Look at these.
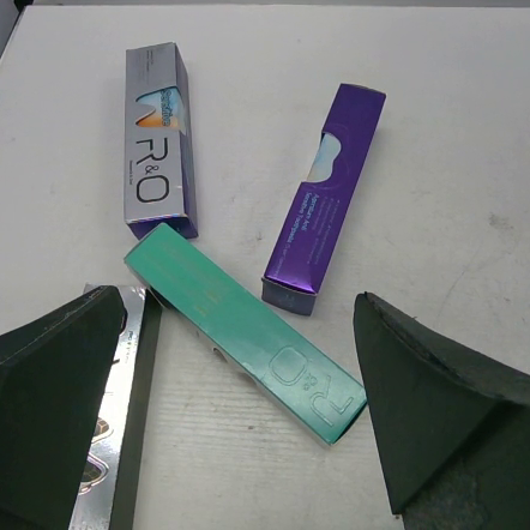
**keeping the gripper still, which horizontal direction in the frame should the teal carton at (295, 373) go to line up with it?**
left

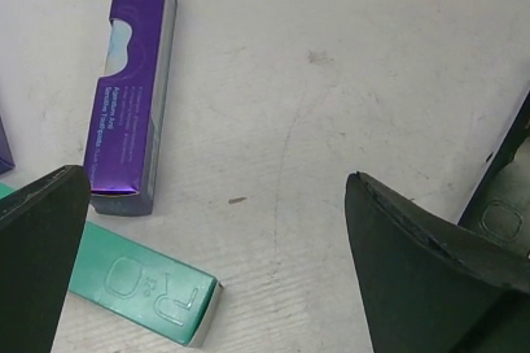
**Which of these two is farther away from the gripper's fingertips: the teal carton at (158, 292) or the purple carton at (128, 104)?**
the purple carton

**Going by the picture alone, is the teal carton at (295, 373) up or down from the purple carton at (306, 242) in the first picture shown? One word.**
down

